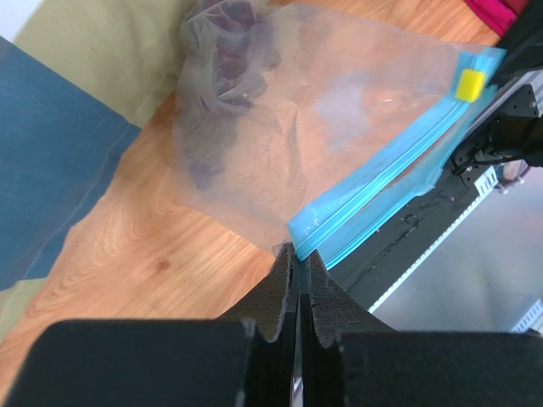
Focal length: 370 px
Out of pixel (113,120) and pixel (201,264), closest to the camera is pixel (113,120).
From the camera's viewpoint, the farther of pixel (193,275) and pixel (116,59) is pixel (193,275).
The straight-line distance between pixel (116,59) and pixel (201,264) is 25 centimeters.
